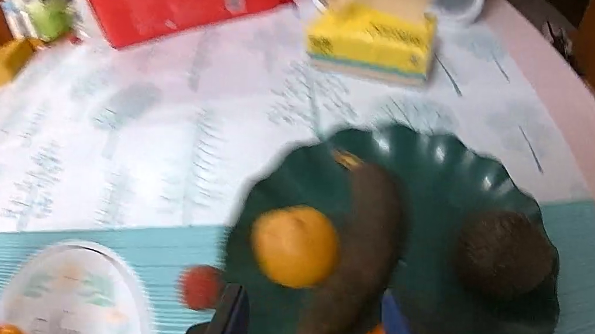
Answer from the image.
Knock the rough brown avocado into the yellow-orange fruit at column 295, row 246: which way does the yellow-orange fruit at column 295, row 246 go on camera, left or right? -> Left
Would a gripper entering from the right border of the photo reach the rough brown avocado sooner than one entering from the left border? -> Yes
